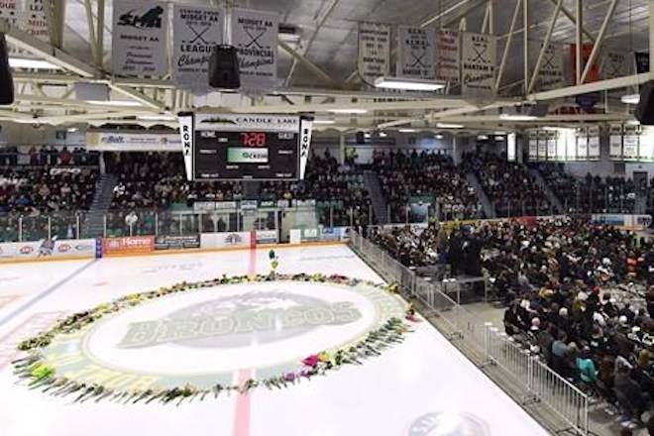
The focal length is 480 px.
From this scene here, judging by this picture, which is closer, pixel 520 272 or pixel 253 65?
pixel 253 65

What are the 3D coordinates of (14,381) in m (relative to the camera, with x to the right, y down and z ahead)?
(-5.23, 2.73, 8.03)

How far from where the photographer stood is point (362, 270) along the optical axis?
54.2 feet

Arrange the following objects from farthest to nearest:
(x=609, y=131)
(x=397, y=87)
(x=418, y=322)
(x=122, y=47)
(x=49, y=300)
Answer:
(x=609, y=131), (x=49, y=300), (x=418, y=322), (x=397, y=87), (x=122, y=47)

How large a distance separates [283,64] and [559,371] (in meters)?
13.4

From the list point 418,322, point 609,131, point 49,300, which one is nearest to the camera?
point 418,322

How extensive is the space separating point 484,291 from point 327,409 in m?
7.31

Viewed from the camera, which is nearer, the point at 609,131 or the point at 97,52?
the point at 97,52

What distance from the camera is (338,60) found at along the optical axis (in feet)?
51.8

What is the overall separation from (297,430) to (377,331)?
3.95 m

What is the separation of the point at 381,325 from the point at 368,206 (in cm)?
1471

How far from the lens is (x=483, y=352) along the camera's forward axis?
27.9 ft

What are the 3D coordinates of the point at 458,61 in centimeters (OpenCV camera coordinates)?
(252, -300, 922)

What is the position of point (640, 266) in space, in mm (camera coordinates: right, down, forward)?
(8876, 1360, 13586)

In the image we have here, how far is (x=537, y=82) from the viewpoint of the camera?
11.0 m

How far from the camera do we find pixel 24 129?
88.1 ft

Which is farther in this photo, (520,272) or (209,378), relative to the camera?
(520,272)

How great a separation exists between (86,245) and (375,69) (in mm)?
15963

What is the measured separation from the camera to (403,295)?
1272cm

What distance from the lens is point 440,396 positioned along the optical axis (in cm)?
717

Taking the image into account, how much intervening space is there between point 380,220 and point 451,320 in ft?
52.1

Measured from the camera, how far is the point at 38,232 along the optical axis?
19203mm

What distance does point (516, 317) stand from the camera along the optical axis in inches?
358
